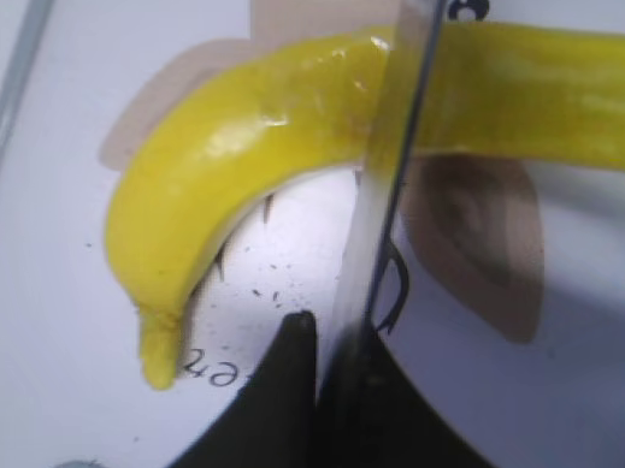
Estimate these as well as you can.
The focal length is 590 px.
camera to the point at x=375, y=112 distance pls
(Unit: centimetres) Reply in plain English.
The point at x=375, y=112 lies at roughly 14.5 cm from the camera.
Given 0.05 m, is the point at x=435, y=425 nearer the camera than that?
no
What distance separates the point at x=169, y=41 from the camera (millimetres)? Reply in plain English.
Relative to the camera, the point at x=169, y=41 sits at a depth of 181 mm.
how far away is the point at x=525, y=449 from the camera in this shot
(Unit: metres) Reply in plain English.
From the viewpoint of this photo, the point at x=525, y=449 is 0.178 m away.
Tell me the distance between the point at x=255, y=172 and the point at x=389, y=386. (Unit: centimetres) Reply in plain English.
The straight-line distance between the point at x=255, y=172 and the point at x=389, y=386 is 7.3 cm.
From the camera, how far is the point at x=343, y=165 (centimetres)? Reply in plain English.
Looking through the camera, the point at x=343, y=165 is about 15.0 cm away.
